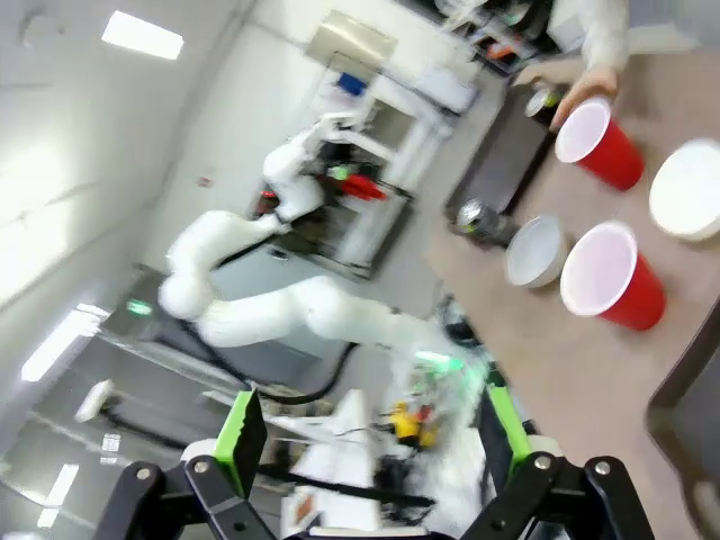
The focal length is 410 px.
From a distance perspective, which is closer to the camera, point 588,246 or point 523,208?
point 588,246

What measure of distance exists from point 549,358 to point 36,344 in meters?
3.184

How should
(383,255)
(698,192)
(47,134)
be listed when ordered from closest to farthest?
1. (698,192)
2. (47,134)
3. (383,255)

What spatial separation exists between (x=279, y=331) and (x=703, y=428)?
2.730 feet

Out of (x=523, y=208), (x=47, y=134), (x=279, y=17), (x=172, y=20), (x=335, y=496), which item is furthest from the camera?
(x=279, y=17)

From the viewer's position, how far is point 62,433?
2.159 metres

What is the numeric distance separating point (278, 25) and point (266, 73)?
567 mm

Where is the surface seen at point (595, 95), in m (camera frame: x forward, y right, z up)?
(0.488, 0.336, 0.268)

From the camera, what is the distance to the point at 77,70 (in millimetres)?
1622

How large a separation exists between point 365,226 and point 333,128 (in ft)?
12.977

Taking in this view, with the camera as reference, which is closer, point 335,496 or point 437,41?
point 335,496

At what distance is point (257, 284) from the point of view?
178.40 inches

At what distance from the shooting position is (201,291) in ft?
2.888

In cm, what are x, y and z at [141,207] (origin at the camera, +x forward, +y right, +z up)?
(349.7, -216.1, 68.8)

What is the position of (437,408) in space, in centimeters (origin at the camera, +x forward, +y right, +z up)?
(94.5, 17.4, -31.5)

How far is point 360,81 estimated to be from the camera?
398.3cm

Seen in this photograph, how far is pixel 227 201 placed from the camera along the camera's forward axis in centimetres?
417.5

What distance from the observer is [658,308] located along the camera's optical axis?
35.7cm

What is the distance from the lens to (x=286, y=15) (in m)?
3.669

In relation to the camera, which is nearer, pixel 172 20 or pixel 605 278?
pixel 605 278

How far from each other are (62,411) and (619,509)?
10.870 ft

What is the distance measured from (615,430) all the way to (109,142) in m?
3.118

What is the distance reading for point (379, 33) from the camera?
386.0 cm
